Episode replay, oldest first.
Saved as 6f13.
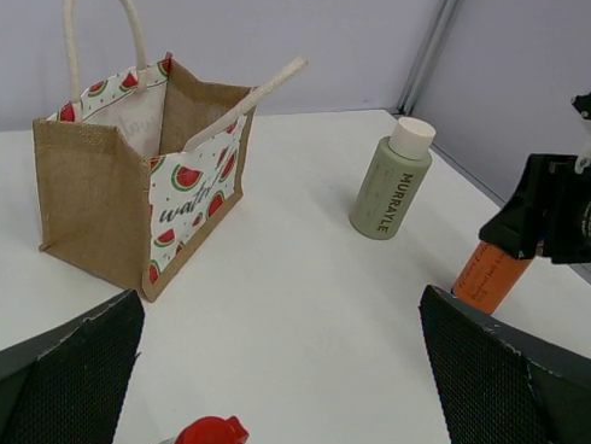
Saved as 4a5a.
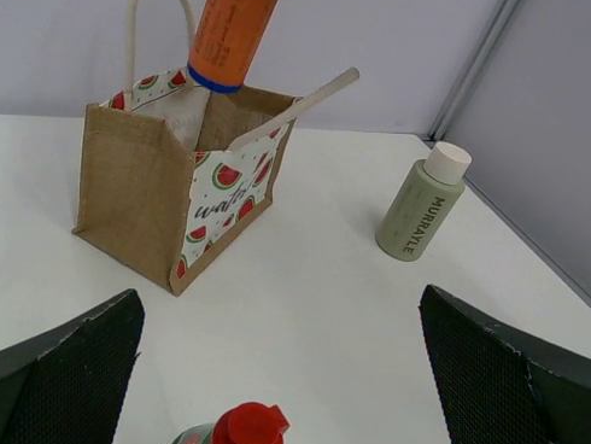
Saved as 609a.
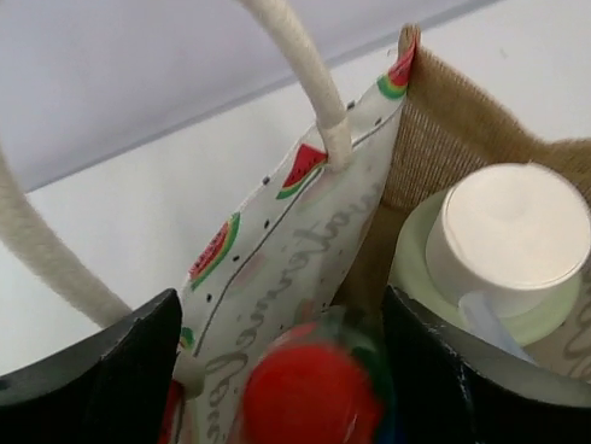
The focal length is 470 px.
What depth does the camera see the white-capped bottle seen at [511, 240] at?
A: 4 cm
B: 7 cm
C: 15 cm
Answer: C: 15 cm
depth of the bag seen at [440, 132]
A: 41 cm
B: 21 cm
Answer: B: 21 cm
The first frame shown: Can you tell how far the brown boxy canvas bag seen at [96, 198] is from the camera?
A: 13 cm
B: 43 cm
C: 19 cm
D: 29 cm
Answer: B: 43 cm
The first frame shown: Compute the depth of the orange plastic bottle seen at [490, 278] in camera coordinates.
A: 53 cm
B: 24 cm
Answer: A: 53 cm
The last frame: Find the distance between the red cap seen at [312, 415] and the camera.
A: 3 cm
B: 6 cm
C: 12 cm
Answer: C: 12 cm
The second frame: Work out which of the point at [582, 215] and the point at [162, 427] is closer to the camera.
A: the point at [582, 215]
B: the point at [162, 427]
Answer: B: the point at [162, 427]
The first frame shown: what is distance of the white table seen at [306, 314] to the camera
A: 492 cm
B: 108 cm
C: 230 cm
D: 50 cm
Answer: D: 50 cm
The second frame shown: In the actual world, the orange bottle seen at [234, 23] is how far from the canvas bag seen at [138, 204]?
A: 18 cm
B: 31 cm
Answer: A: 18 cm
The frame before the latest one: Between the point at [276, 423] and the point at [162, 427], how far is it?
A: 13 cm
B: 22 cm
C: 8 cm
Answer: B: 22 cm
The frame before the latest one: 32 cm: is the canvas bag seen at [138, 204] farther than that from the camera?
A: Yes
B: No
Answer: A: Yes
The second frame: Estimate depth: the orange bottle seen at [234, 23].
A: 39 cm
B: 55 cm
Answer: A: 39 cm
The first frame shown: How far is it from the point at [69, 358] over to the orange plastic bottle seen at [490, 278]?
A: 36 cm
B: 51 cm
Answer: B: 51 cm
